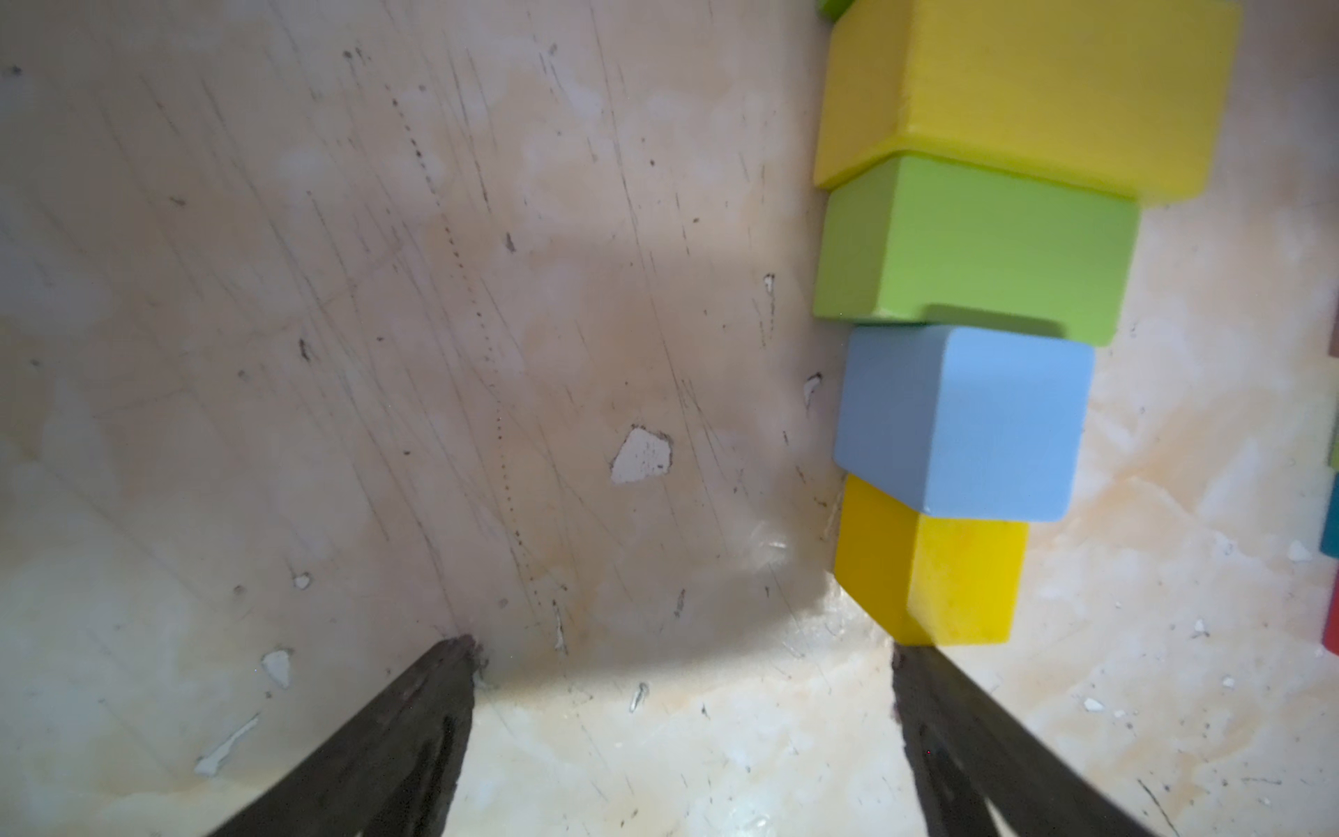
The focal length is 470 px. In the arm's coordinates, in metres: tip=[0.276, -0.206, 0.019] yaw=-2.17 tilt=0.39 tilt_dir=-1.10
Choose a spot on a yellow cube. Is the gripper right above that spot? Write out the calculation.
Yellow cube: pixel (934, 572)
Where the gripper would land: (665, 637)
Offset right in the image ≈ 0.045 m
Offset up in the image ≈ 0.022 m
Image right, in the arm's axes = (cos(yaw), sin(yaw)) = (cos(-2.17), sin(-2.17)) = (-0.564, -0.826)
Image up, in the arm's axes = (-sin(yaw), cos(yaw)) = (0.826, -0.564)
Move = offset right × image right + offset up × image up = 0.045 × (-0.564, -0.826) + 0.022 × (0.826, -0.564) = (-0.007, -0.050) m
Target = tip + move = (0.276, -0.206) + (-0.007, -0.050) = (0.269, -0.256) m
Distance to move = √((-0.007)² + (-0.050)²) = 0.050 m
Lined up (within 0.02 m)? 0.050 ≥ 0.02, so no
